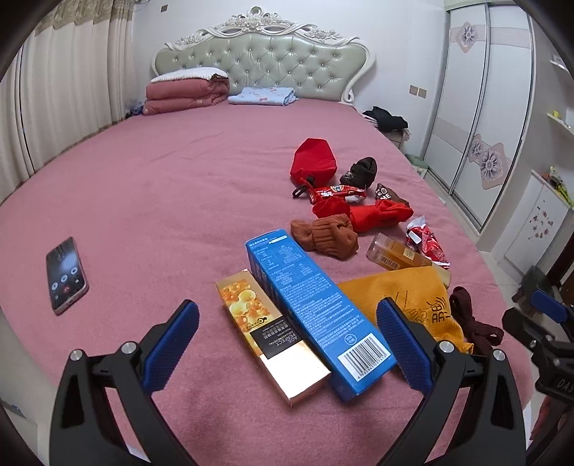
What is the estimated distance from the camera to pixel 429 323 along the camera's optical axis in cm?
15.5

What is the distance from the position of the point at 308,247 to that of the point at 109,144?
1.044m

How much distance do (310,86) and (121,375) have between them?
2.053m

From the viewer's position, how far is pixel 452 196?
1.443 meters

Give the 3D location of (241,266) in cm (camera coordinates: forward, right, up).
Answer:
(25.4, -5.4, -3.2)

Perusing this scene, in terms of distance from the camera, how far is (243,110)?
3.691 feet

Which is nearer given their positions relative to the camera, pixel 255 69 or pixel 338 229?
pixel 338 229

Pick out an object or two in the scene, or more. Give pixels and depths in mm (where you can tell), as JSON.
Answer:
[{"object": "pink bed", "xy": [151, 186], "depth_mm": 389}, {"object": "blue box", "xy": [309, 308], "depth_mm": 164}, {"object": "gold box", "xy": [269, 330], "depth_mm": 157}, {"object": "red pouch", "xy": [314, 165]}, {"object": "phone", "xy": [65, 274]}, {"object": "rust-brown sock", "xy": [327, 238], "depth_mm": 262}]

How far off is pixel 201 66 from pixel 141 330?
87.86 inches

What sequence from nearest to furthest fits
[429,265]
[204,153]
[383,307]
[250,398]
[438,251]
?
[383,307], [250,398], [429,265], [438,251], [204,153]

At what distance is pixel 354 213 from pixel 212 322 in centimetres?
22.8

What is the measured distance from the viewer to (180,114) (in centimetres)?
108.5

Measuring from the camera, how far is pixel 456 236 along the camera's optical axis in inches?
13.56

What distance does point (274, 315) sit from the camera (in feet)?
0.549

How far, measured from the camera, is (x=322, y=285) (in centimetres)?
18.1

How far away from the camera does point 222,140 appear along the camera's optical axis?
0.620m

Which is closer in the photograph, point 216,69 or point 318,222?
point 318,222

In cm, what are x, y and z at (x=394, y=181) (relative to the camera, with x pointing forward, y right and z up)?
(48.7, 26.3, 14.4)
